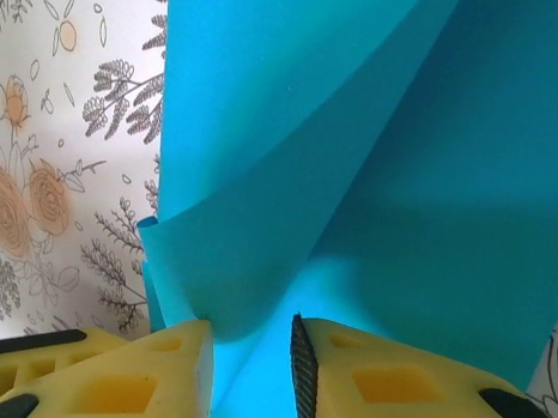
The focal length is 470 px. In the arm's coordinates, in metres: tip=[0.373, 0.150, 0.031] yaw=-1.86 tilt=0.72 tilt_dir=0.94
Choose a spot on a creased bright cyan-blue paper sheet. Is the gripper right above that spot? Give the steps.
Creased bright cyan-blue paper sheet: at (309, 14)
Where the gripper would land: (302, 304)
Error right in the picture ≈ 0.002 m
Error up in the picture ≈ 0.063 m
Picture right, in the arm's axes = (cos(yaw), sin(yaw)) = (cos(-1.86), sin(-1.86)) = (-0.285, -0.958)
Picture up, in the arm's axes = (-sin(yaw), cos(yaw)) = (0.958, -0.285)
Move = error right · picture right + error up · picture up = 0.002 · (-0.285, -0.958) + 0.063 · (0.958, -0.285) = (0.060, -0.020) m
New position = tip + move = (0.373, 0.150) + (0.060, -0.020) = (0.433, 0.130) m
Length of the move = √(0.060² + (-0.020)²) = 0.063 m
Lined up (within 0.02 m)? 0.063 ≥ 0.02, so no
